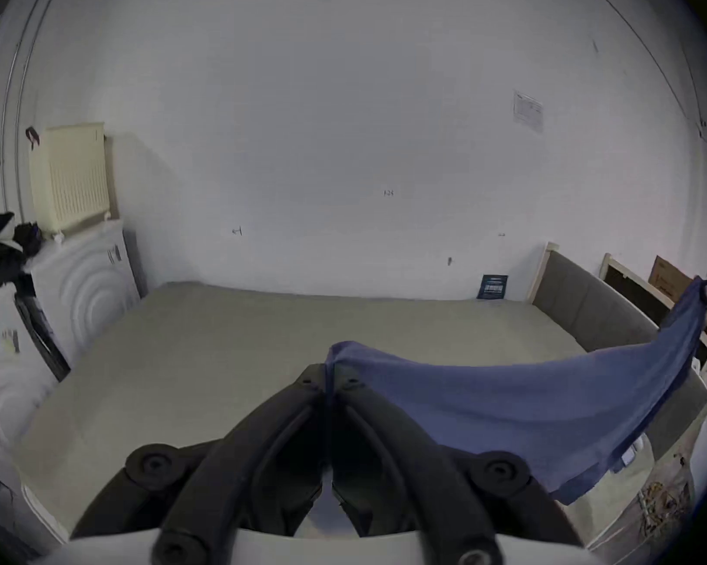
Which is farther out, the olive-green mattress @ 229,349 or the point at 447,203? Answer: the point at 447,203
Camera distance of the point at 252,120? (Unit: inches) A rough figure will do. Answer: approx. 30in
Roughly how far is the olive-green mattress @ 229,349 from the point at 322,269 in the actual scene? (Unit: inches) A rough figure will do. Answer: approx. 21in
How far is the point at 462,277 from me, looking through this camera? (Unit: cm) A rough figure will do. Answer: approx. 115cm
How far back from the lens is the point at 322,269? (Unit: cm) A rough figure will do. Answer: approx. 108cm
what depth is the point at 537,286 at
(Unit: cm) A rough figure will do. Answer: approx. 114cm
